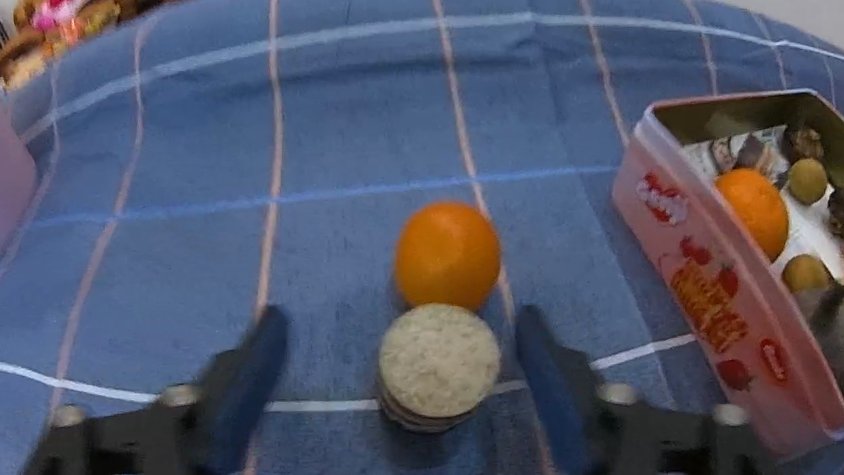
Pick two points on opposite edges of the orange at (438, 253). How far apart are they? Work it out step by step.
True size ≈ 3.5 cm
Edge pixels: (395, 250), (501, 259)
Apparent size = √((501 − 395)² + (259 − 250)²) = 106 px
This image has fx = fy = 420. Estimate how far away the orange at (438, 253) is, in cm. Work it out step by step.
Distance from the camera = focal length × true size / apparent size = 420 × 3.5 / 106 = 13.9 cm
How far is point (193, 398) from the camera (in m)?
0.071
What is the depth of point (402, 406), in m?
0.096
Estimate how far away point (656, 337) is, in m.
0.127
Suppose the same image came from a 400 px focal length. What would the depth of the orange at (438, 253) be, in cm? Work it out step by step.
Distance from the camera = focal length × true size / apparent size = 400 × 3.5 / 106 = 13.2 cm
